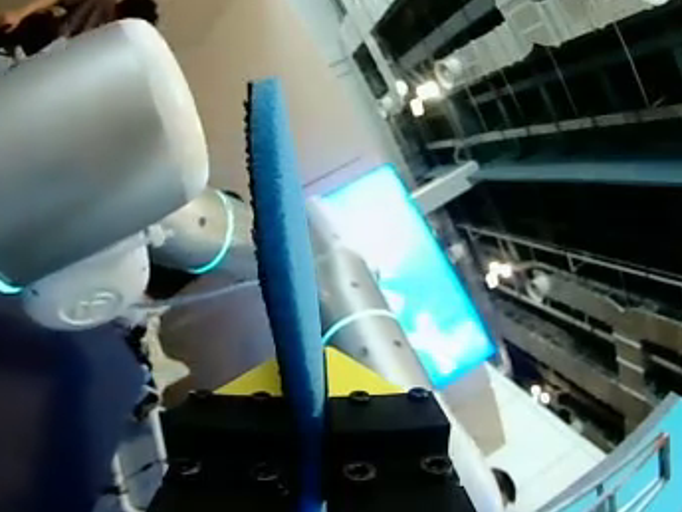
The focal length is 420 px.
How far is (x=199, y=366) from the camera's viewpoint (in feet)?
6.50

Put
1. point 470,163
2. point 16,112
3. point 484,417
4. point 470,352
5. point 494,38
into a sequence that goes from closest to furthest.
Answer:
point 16,112, point 470,352, point 484,417, point 494,38, point 470,163

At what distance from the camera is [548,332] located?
777.6 centimetres

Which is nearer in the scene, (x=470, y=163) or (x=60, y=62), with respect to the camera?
(x=60, y=62)

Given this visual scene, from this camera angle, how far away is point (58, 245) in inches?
5.61

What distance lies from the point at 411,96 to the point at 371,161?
20.971 feet

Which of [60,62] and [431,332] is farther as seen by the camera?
[431,332]

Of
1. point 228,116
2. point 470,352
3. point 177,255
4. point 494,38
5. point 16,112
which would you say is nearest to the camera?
point 16,112

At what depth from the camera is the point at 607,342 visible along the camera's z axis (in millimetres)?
6489

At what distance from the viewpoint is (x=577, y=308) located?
6864mm

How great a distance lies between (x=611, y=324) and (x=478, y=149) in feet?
13.53

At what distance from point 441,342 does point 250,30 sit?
1940mm

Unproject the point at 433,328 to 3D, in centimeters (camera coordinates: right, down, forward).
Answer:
(40.7, 32.8, 182.1)

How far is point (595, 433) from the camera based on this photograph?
653.4 cm

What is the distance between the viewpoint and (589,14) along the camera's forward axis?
3.45 m

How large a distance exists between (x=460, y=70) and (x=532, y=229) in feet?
10.59

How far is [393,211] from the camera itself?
1.86 metres

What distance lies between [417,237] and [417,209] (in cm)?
12.6

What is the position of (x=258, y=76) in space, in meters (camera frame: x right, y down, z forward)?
(-0.451, -0.978, 2.125)

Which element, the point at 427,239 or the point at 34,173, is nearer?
the point at 34,173

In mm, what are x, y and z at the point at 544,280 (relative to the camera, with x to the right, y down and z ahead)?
(3904, 592, 7448)

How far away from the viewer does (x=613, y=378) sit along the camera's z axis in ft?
20.59

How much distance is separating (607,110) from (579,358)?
4619 mm
